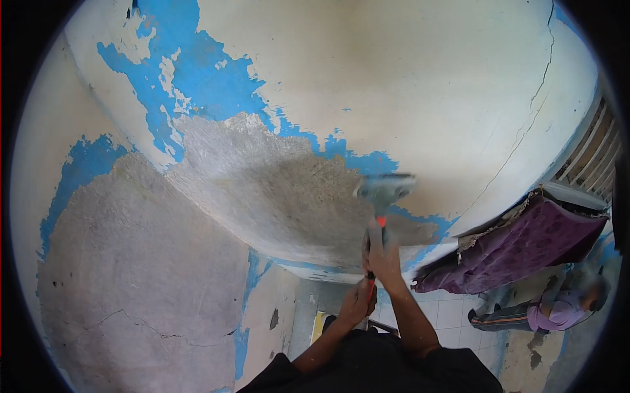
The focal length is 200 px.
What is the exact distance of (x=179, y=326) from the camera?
45.9 cm

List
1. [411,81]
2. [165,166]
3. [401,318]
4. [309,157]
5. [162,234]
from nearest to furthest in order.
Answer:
1. [411,81]
2. [309,157]
3. [401,318]
4. [165,166]
5. [162,234]

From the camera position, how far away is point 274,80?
0.190 meters

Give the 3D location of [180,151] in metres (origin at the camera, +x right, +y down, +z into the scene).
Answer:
(-0.289, -0.109, 0.336)

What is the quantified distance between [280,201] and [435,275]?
663 mm

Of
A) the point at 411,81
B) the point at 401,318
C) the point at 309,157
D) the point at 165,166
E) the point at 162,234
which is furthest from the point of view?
the point at 162,234

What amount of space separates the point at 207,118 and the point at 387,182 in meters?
0.296

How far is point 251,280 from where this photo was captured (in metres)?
0.995

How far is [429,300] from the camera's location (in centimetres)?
161.5

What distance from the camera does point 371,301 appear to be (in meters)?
0.397

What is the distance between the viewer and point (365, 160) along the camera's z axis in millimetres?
288

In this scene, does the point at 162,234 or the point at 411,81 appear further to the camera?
the point at 162,234

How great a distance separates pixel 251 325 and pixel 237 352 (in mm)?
208

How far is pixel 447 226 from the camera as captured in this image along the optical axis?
42.2 cm

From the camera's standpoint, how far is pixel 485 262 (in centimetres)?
52.5

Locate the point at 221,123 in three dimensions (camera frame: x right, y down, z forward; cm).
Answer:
(-14.5, -12.0, 25.7)

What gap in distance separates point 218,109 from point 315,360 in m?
0.525

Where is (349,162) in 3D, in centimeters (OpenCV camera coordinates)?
(4.4, -6.3, 29.9)

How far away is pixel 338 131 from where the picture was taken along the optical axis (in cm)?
24.9

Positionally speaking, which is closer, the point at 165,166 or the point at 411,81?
the point at 411,81

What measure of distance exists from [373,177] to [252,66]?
0.238m

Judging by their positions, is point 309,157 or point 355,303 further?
point 355,303

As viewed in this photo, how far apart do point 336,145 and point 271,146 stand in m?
0.100
